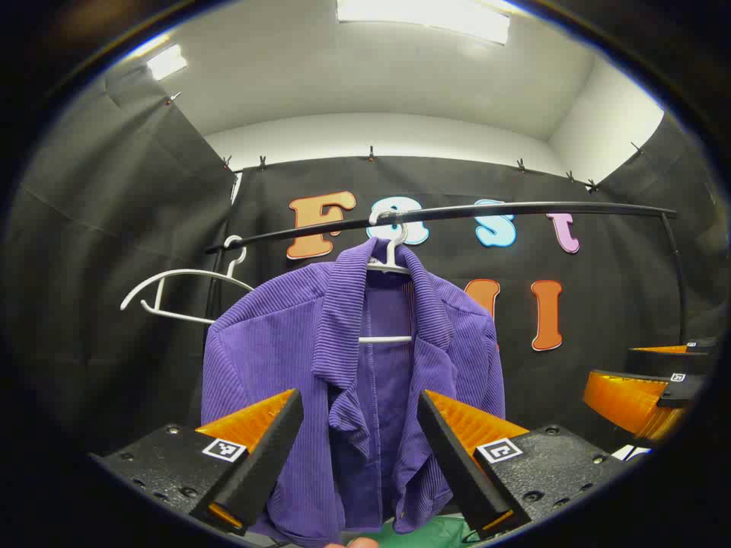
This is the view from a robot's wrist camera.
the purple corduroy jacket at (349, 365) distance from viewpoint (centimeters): 21.5
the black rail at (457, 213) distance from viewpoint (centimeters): 29.0
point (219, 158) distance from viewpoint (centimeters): 88.9
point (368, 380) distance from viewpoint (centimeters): 26.0
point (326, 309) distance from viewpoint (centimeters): 22.4
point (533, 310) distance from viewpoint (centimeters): 72.7
